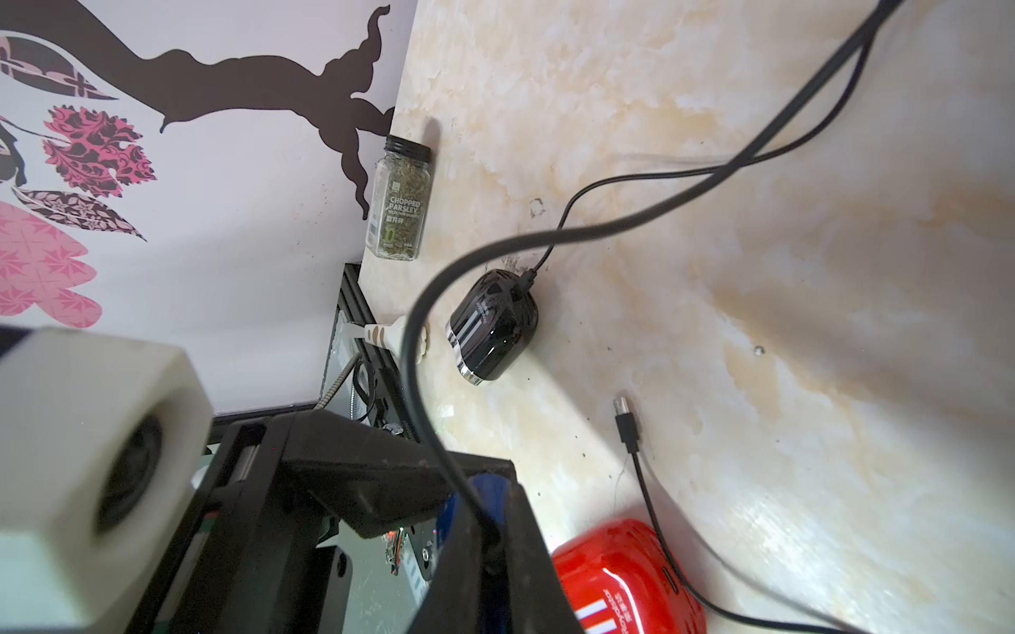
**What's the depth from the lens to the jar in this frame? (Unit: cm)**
33.3

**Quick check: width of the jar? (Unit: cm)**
5.2

